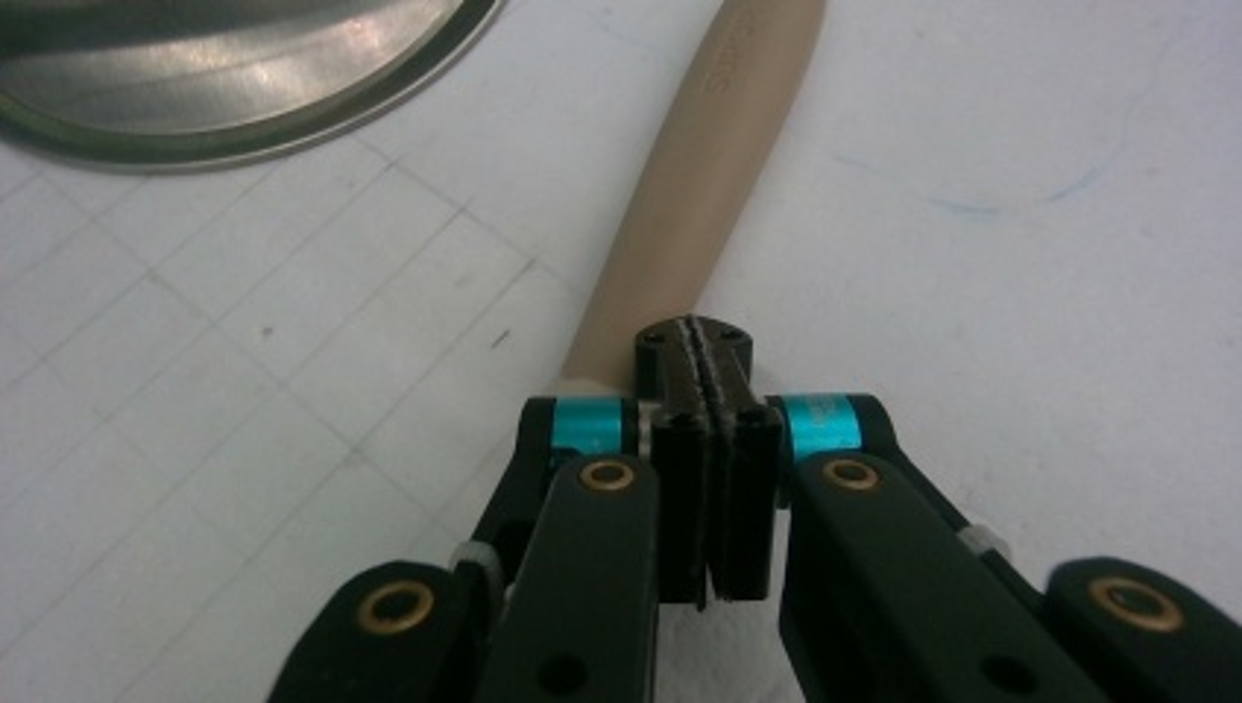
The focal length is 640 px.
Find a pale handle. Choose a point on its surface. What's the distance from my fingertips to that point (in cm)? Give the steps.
Where the fingertips would meet: at (670, 387), depth ≈ 11.2 cm
Pale handle: at (742, 77), depth ≈ 12.4 cm
Forward = object depth - fingertip depth = 12.4 - 11.2 = 1.2 cm
Right of the fingertips ≈ 1.5 cm
Down from the fingertips ≈ -6.0 cm
Total distance = √(forward² + right² + down²) = √(1.2² + 1.5² + (-6.0)²) = 6.3 cm
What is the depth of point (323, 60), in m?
0.137
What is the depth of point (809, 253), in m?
0.125
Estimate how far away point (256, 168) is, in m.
0.134
